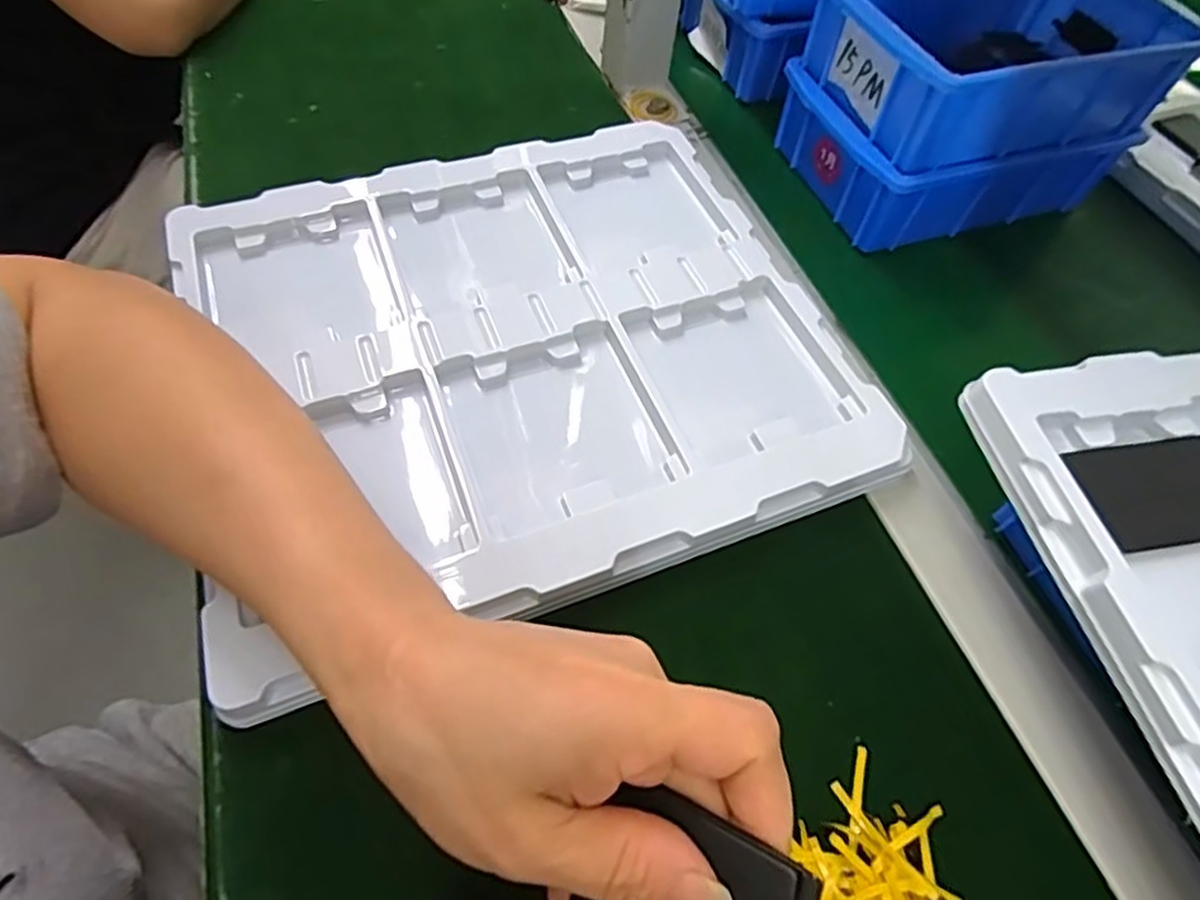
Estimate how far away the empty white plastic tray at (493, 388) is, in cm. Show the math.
Edges: (205, 693), (907, 424)
Actual size ≈ 39.6 cm
Size in the image = √((907 − 205)² + (693 − 424)²) = 752 px
Focal length ≈ 710 px
Depth = focal length × actual size / size in the image = 710 × 39.6 / 752 = 37.4 cm
